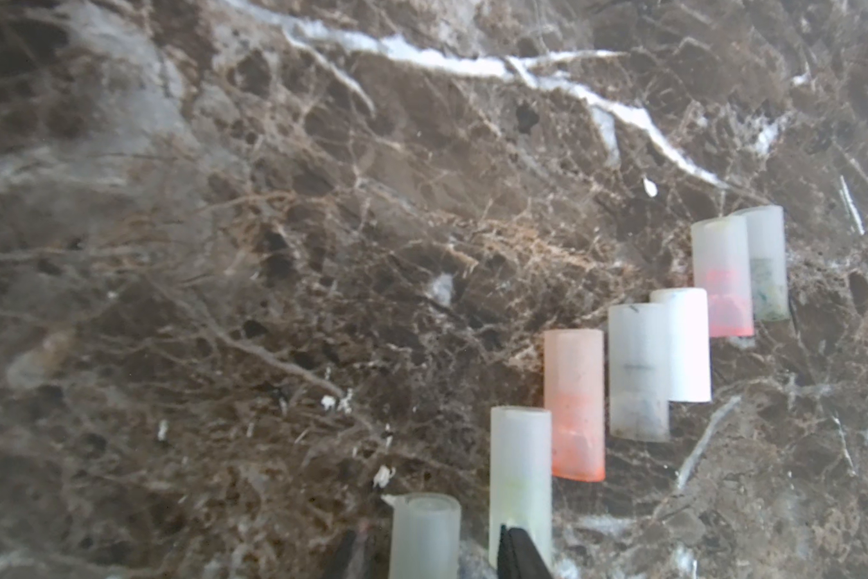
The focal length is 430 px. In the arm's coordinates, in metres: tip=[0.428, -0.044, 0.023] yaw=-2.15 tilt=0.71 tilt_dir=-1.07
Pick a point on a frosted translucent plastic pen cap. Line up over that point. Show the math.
Frosted translucent plastic pen cap: pixel (519, 508)
Spot straight below the gripper: (429, 547)
Gap right in the image ~ 0.021 m
Gap up in the image ~ 0.006 m
Image right, in the arm's axes = (cos(yaw), sin(yaw)) = (cos(-2.15), sin(-2.15)) = (-0.547, -0.837)
Image up, in the arm's axes = (-sin(yaw), cos(yaw)) = (0.837, -0.547)
Move = gap right * image right + gap up * image up = 0.021 * (-0.547, -0.837) + 0.006 * (0.837, -0.547) = (-0.006, -0.021) m
New position = tip + move = (0.428, -0.044) + (-0.006, -0.021) = (0.422, -0.065) m
Length of the move = sqrt((-0.006)**2 + (-0.021)**2) = 0.022 m
Already lined up (within 0.02 m)? 0.022 >= 0.02, so no
